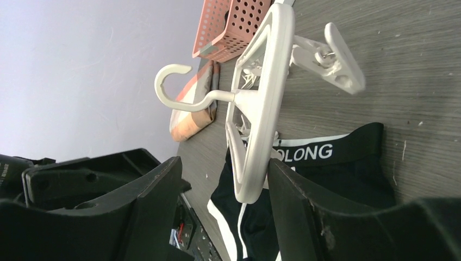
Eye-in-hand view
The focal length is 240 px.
**Question:** what sideways move puts the gripper in line with the white clip at (311, 58)? [mm] Answer in JSON. Positive means left.
**Answer:** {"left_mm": -76}

**Question:** can u tell if the underwear is left or right of gripper
Answer in JSON.
**Answer:** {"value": "right"}

**Question:** After a 100 millimetres push forward along its pointing axis, is the end effector still shy of the underwear? Answer in JSON.
**Answer:** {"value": false}

**Question:** tcp to the white clip at (311, 58) along the approach axis, how far
[mm] Answer in JSON.
**Answer:** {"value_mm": 99}

